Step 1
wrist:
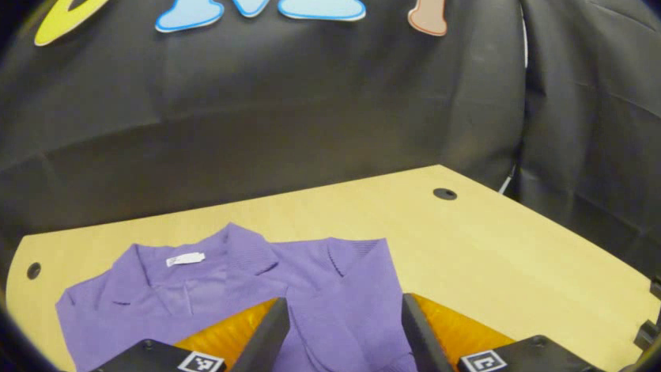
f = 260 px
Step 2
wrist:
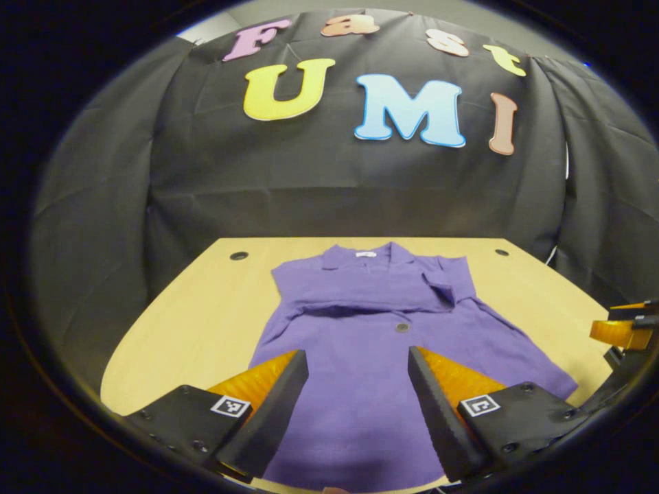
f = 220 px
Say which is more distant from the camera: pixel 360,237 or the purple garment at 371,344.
Pixel 360,237.
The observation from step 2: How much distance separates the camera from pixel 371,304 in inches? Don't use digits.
Fifteen inches.
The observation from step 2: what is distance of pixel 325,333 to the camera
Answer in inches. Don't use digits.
Thirteen inches.
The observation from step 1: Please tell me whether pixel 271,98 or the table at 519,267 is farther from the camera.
Pixel 271,98.
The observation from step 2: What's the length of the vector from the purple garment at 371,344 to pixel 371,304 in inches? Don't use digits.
Three inches.
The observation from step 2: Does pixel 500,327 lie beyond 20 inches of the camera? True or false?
False.
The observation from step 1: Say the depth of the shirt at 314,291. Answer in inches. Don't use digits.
Ten inches.
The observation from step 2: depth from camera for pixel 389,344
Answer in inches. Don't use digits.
Twelve inches.
